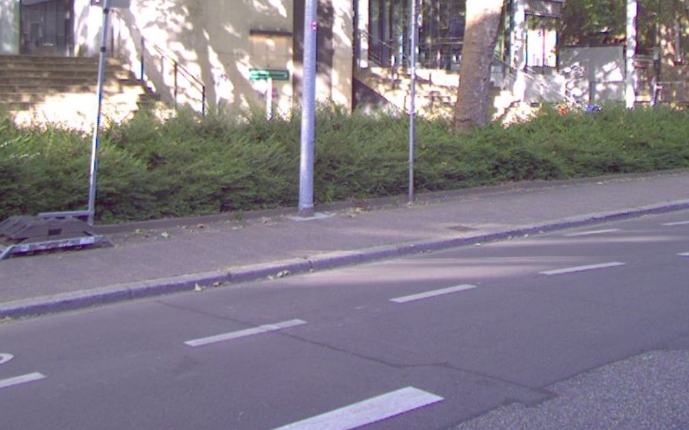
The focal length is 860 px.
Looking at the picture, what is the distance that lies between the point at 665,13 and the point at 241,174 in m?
38.5

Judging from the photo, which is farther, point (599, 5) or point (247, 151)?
point (599, 5)

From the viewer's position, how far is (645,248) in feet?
30.2

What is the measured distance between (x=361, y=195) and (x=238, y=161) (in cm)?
182

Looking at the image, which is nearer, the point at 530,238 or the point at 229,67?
the point at 530,238

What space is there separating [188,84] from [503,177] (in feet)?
26.6

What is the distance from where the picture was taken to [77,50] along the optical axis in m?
20.0

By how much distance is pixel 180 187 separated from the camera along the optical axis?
9.93 metres

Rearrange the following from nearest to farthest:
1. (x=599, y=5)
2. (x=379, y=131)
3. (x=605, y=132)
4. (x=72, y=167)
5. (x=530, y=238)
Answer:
(x=72, y=167), (x=530, y=238), (x=379, y=131), (x=605, y=132), (x=599, y=5)

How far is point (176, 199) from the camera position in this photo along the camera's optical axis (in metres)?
9.74

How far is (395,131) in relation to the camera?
43.9 feet

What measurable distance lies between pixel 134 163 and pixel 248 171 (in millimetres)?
1571

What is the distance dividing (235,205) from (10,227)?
10.2 ft

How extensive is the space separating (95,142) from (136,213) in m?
1.00

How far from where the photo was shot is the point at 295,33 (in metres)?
20.7

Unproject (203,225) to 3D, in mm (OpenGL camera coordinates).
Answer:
(-1562, -109, -9542)

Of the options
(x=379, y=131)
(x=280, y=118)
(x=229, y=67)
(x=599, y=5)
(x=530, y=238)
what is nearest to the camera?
(x=530, y=238)

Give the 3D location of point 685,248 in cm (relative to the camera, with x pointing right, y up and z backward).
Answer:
(346, -31, -916)

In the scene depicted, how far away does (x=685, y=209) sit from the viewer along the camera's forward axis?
1290 centimetres

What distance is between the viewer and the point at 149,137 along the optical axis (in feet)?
34.2

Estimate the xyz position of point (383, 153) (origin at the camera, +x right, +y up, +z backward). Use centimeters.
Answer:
(54, 85, -1221)

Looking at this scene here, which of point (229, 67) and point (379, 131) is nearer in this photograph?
point (379, 131)

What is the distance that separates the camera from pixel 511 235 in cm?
1028
